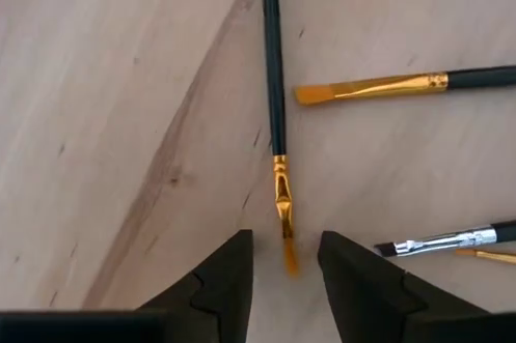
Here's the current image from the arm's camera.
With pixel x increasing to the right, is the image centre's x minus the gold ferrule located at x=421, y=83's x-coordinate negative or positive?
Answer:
Negative.
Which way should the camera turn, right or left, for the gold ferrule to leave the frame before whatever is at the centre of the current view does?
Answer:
Left.
